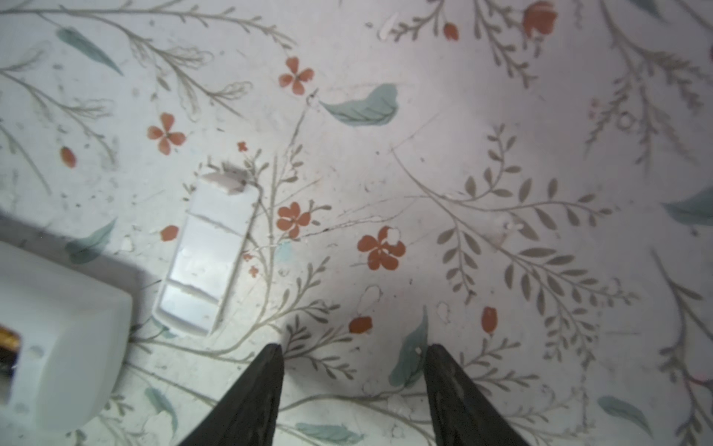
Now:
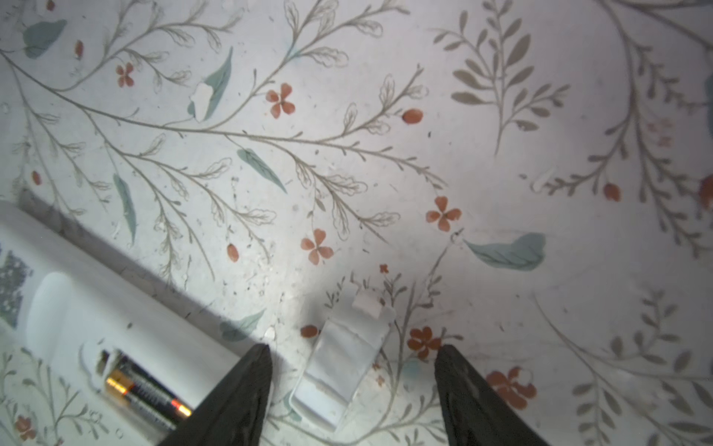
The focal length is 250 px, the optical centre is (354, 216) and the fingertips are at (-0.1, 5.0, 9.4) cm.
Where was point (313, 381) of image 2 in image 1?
[179, 286]
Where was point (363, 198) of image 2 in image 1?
[210, 70]
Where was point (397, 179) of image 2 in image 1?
[244, 43]
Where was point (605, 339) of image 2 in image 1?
[460, 181]
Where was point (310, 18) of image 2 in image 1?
out of view
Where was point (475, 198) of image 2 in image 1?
[326, 56]
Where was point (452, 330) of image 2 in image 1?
[320, 201]
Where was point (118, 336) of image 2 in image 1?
out of view
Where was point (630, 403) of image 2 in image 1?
[486, 240]
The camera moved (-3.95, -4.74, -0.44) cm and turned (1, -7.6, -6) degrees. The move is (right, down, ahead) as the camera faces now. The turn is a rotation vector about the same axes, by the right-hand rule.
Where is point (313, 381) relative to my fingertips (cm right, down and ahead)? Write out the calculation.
Same point in image 1: (179, 286)
Lens distortion: small
Corrected for the turn = (179, 286) rotated by (-1, 7.6, 6) degrees = (218, 269)
Parallax in y = 269 - 381 = -112 px
Pixels from centre = 269 - 216 = 53 px
Depth = (focal length × move down - pixels from centre × move ahead) / parallax = (250 × (-4.74) - 53 × (-0.44)) / (-112) = (-1185 - (-23.32)) / (-112) = -1161.68 / (-112) = 10.4 cm
Right of the camera ≈ -1.7 cm
Down from the camera ≈ 6.4 cm
Offset = (right, down, depth) - fingertips = (-1.7, 6.4, 10.4) - (-0.1, 5.0, 9.4) = (-1.6, 1.4, 1.0) cm
If I closed now, would that point be between the fingertips? maybe
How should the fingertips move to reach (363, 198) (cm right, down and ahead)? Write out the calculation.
Same point in image 1: (210, 70)
Lens distortion: small
Corrected for the turn = (210, 70) rotated by (-1, 7.6, 6) degrees = (267, 73)
Parallax in y = 73 - 198 = -125 px
Pixels from centre = 73 - 216 = -143 px
Depth = (focal length × move down - pixels from centre × move ahead) / parallax = (250 × (-4.74) - (-143) × (-0.44)) / (-125) = (-1185 - 62.92) / (-125) = -1247.92 / (-125) = 10.0 cm
Right of the camera = (x - centre x) × depth / focal length = (363 - 354) × 10.0 / 250 = 0.4 cm
Down from the camera = (y - centre y) × depth / focal length = (198 - 216) × 10.0 / 250 = -0.7 cm
Offset = (right, down, depth) - fingertips = (0.4, -0.7, 10.0) - (-0.1, 5.0, 9.4) = (0.5, -5.7, 0.6) cm
If I closed now, would that point be between the fingertips? no
